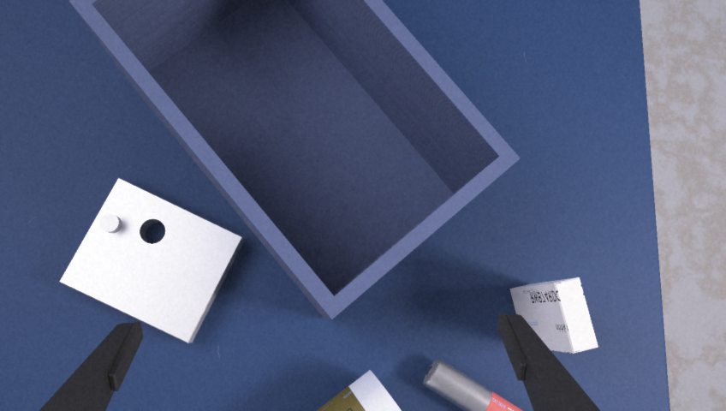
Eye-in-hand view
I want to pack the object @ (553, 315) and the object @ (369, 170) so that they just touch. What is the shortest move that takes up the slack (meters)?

~0.061 m

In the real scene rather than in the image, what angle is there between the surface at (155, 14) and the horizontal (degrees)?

~90 deg

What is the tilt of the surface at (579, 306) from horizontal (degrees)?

~0 deg

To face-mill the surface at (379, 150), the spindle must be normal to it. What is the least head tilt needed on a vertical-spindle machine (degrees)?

~0 deg

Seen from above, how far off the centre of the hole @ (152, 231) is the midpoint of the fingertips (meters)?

~0.106 m

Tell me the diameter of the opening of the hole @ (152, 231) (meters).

~0.015 m

